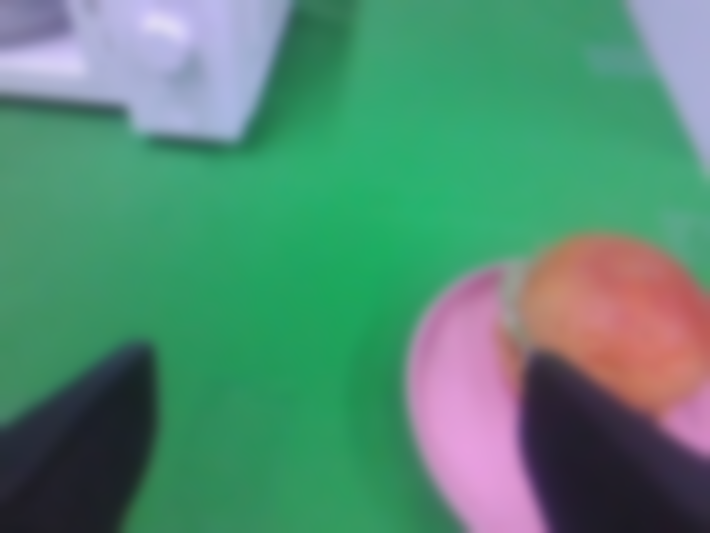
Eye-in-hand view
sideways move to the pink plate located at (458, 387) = 7 centimeters right
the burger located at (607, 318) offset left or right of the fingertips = 13 centimeters right
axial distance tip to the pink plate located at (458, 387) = 22 centimeters
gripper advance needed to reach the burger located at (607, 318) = 16 centimeters
